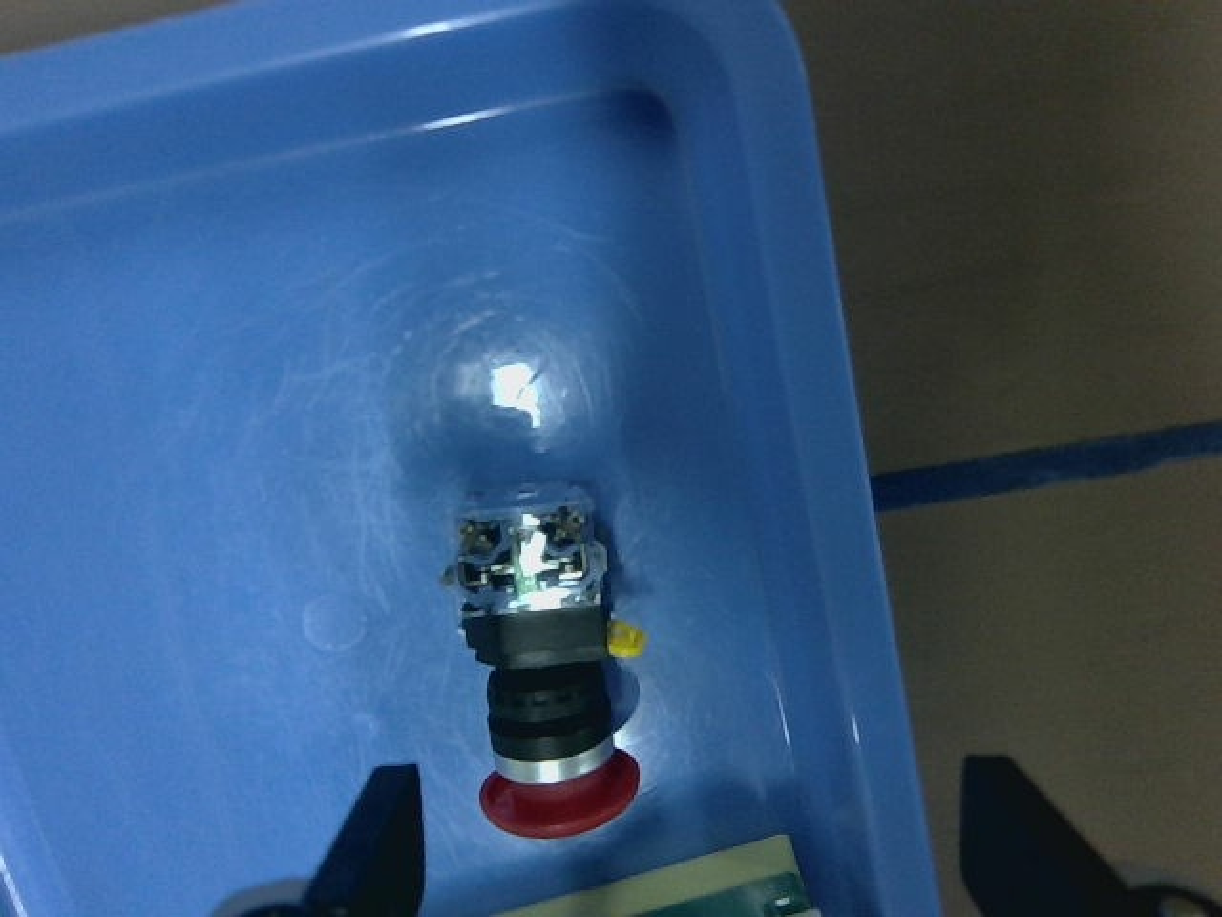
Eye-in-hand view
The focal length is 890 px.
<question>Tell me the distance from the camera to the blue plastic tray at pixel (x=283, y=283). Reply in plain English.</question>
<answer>I'd estimate 209 millimetres.</answer>
